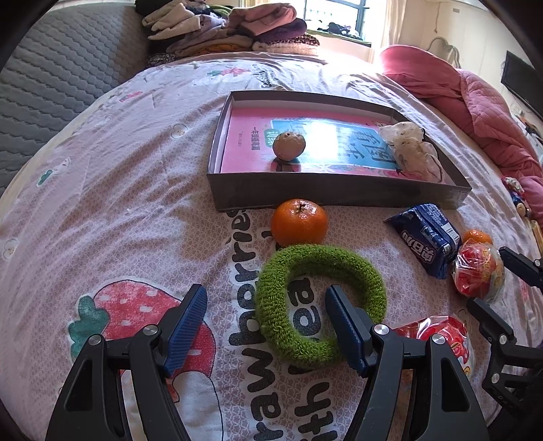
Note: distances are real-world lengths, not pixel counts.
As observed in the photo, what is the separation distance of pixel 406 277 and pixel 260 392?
0.409ft

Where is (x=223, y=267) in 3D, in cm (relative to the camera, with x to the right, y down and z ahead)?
(-3.0, 2.3, 13.4)

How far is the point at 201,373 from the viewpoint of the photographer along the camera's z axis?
3.63 inches

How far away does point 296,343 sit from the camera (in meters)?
0.091

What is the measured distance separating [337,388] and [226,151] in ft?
0.761

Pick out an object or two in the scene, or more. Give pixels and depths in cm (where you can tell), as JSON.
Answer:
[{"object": "grey padded headboard", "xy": [51, 81]}, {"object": "orange mandarin", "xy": [299, 221], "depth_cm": 13.1}, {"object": "brownish fruit", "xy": [288, 145], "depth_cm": 18.4}, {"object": "shallow dark box", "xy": [339, 195], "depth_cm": 16.4}, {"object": "pink printed bedsheet", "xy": [118, 203], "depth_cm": 16.7}, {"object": "green fuzzy ring", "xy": [319, 301]}]

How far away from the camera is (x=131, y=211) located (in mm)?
162

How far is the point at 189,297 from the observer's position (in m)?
0.099

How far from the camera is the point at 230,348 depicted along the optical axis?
4.03 inches

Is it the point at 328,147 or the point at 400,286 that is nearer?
the point at 400,286

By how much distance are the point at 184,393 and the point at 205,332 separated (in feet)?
0.135

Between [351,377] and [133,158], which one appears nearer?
[351,377]

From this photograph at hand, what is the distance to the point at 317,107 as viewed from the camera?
299mm

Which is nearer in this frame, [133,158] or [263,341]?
[263,341]

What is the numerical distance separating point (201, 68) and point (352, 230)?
0.656m

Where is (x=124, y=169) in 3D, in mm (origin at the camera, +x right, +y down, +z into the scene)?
(-165, -73, 191)

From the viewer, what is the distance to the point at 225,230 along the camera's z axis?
154 millimetres

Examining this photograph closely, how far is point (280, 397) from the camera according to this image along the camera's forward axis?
89 mm
